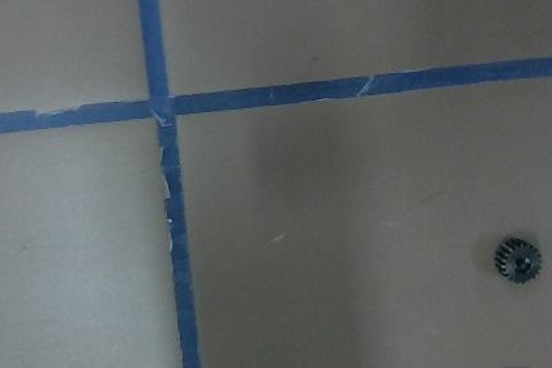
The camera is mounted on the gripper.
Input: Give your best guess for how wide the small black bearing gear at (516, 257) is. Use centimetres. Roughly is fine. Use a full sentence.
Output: The width of the small black bearing gear at (516, 257) is 2 centimetres.
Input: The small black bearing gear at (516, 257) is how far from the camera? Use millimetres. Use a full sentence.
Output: Seen from the camera, the small black bearing gear at (516, 257) lies at a depth of 316 millimetres.
